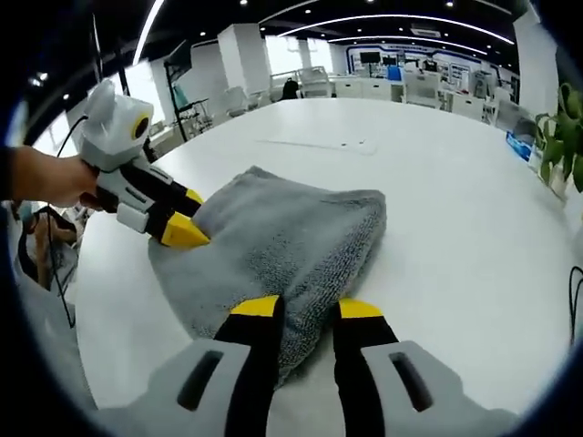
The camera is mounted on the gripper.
Operator: What's the depth to the towel at pixel x=282, y=237 in centimeters? Just the number.
Robot: 14.4
Operator: Who's closer to the camera, the surface at x=217, y=261 or the surface at x=362, y=88?
Robot: surface at x=217, y=261
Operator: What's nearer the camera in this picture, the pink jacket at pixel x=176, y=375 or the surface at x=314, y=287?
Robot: no pink jacket in view
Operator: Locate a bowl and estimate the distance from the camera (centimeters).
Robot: no bowl in this image
